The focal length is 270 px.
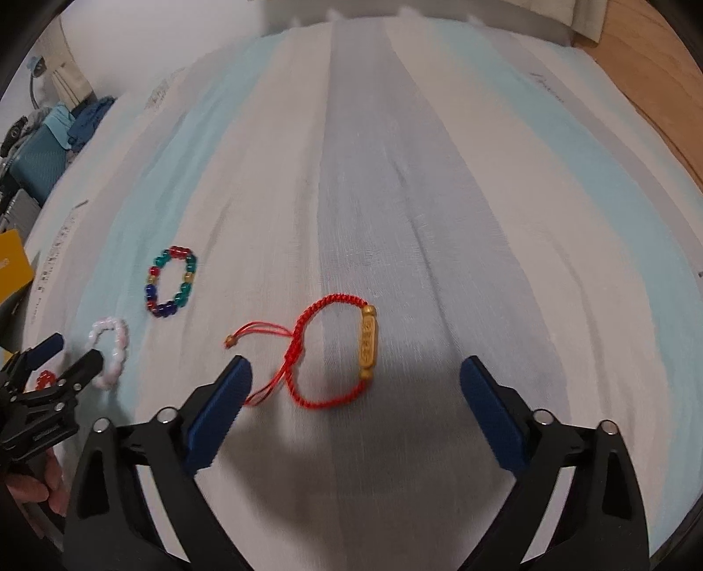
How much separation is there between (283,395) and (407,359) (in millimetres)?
72

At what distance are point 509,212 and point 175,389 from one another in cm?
28.2

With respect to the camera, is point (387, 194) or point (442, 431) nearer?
point (442, 431)

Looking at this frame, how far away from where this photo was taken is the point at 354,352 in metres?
0.147

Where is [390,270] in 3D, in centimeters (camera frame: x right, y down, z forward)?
(2.0, -1.0, 17.1)

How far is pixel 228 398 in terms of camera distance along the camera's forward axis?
0.088 meters

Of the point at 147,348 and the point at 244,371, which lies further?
the point at 147,348

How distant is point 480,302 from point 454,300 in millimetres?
17

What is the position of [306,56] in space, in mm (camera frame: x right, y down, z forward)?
(-114, -494, 417)

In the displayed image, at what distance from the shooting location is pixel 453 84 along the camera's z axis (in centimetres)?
32.4

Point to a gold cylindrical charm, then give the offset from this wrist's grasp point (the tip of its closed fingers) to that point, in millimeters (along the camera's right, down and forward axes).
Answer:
(368,342), offset (4, -6, 16)

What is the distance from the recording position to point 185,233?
207 mm

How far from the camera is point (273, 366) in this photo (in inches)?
5.75

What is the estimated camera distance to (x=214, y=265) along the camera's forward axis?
0.606ft

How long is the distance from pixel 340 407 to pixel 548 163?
1.026 ft

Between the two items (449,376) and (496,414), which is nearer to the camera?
(496,414)

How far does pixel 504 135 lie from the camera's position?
250 mm

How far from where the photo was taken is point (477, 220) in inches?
7.36
